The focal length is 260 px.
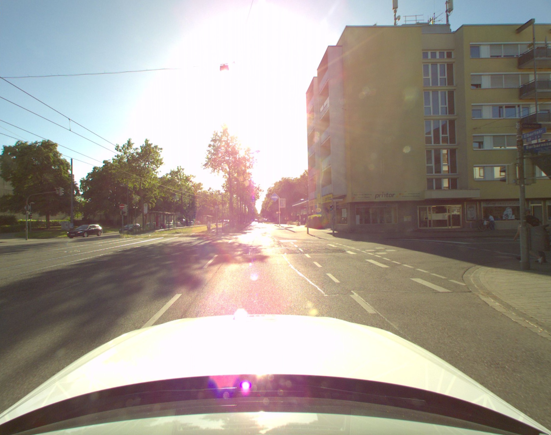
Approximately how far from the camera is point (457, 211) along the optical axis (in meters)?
28.8

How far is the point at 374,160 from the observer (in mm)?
26542

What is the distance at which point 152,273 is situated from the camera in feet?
22.8

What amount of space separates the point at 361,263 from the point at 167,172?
43807 mm

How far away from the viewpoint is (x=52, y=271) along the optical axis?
7182 mm

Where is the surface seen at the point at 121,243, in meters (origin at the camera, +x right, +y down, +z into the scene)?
(-10.35, 1.70, 16.66)

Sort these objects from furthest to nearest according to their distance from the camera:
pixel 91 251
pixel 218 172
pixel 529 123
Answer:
pixel 218 172, pixel 91 251, pixel 529 123

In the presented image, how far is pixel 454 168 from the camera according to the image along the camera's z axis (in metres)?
29.4

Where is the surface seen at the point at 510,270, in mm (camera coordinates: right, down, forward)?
(6128, 1371, 7575)

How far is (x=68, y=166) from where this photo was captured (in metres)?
48.4

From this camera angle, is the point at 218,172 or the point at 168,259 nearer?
the point at 168,259

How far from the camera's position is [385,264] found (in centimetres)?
868

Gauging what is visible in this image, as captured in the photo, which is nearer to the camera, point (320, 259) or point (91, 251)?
point (320, 259)

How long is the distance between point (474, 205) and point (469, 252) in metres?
21.7

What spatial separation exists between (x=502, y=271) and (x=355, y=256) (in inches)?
158

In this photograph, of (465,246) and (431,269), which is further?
(465,246)

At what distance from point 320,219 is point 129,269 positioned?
103 feet

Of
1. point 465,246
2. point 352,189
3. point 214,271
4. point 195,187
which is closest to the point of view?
point 214,271

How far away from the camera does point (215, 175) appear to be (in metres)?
36.1

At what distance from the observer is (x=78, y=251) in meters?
12.1

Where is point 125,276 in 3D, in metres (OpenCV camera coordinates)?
(-3.97, 1.53, 6.58)

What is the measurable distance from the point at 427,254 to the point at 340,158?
59.3 feet

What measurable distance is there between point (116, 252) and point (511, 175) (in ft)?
48.2
